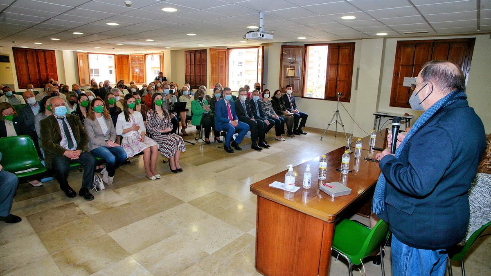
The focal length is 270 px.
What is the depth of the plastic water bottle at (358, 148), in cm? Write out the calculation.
Edge pixels: (359, 138), (357, 158)
Actual size ≈ 23.1 cm
Size in the image = √((359 − 357)² + (158 − 138)²) = 20 px
Depth = focal length × actual size ÷ size in the image = 270 × 23.1 ÷ 20 = 311.9 cm
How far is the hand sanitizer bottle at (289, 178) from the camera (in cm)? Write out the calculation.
Edge pixels: (291, 164), (289, 189)
Actual size ≈ 19.7 cm
Size in the image = √((291 − 289)² + (189 − 164)²) = 25 px
Depth = focal length × actual size ÷ size in the image = 270 × 19.7 ÷ 25 = 212.8 cm
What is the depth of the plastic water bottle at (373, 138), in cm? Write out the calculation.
Edge pixels: (374, 130), (371, 149)
Actual size ≈ 26.3 cm
Size in the image = √((374 − 371)² + (149 − 130)²) = 19 px
Depth = focal length × actual size ÷ size in the image = 270 × 26.3 ÷ 19 = 373.7 cm
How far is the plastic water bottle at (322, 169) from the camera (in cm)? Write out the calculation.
Edge pixels: (323, 154), (322, 180)
Actual size ≈ 22.3 cm
Size in the image = √((323 − 322)² + (180 − 154)²) = 26 px
Depth = focal length × actual size ÷ size in the image = 270 × 22.3 ÷ 26 = 231.6 cm
